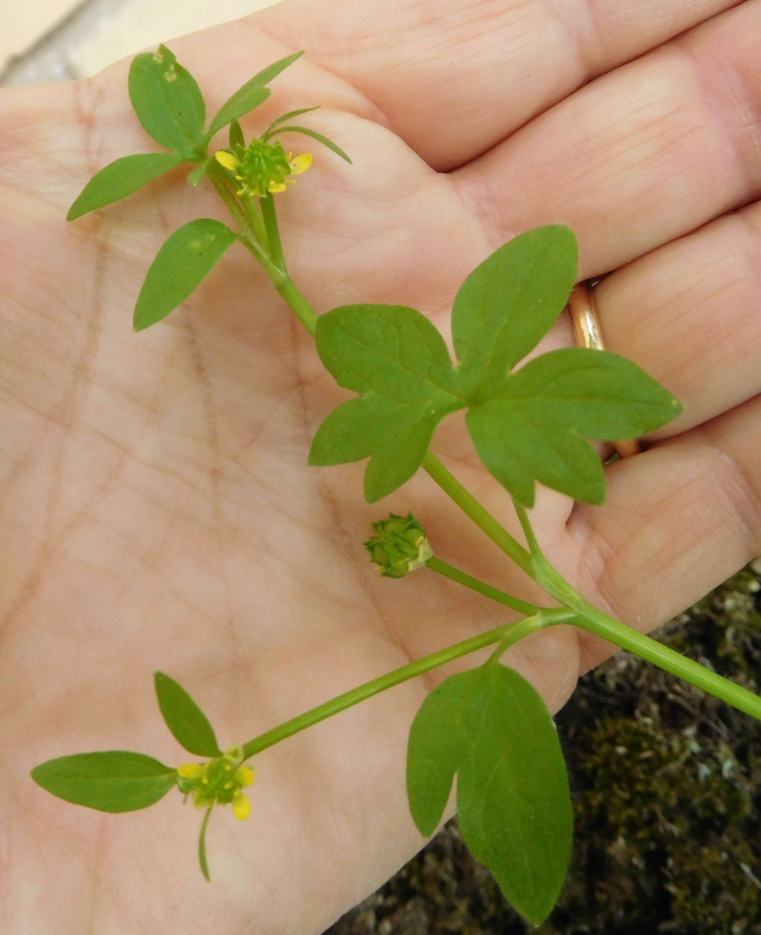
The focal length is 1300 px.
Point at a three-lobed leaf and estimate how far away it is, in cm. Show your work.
Pixel: (488, 383)
Edges: (339, 383), (671, 395)
Size in pixels = √((671 − 339)² + (395 − 383)²) = 332 px
Actual size ≈ 3.6 cm
Depth = focal length × actual size ÷ size in pixels = 1300 × 3.6 ÷ 332 = 14.1 cm
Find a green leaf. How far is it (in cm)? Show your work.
Pixel: (497, 781)
Edges: (455, 676), (547, 915)
Size in pixels = √((547 − 455)² + (915 − 676)²) = 256 px
Actual size ≈ 2.9 cm
Depth = focal length × actual size ÷ size in pixels = 1300 × 2.9 ÷ 256 = 14.7 cm
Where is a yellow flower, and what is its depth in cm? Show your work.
Pixel: (262, 167)
Edges: (220, 165), (306, 169)
Size in pixels = √((306 − 220)² + (169 − 165)²) = 86 px
Actual size ≈ 1.0 cm
Depth = focal length × actual size ÷ size in pixels = 1300 × 1.0 ÷ 86 = 15.1 cm
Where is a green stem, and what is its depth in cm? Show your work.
Pixel: (403, 675)
Edges: (243, 748), (563, 608)
Size in pixels = √((563 − 243)² + (748 − 608)²) = 349 px
Actual size ≈ 4.0 cm
Depth = focal length × actual size ÷ size in pixels = 1300 × 4.0 ÷ 349 = 14.9 cm
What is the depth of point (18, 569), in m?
0.167
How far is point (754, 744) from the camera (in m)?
0.204
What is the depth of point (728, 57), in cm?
17.9
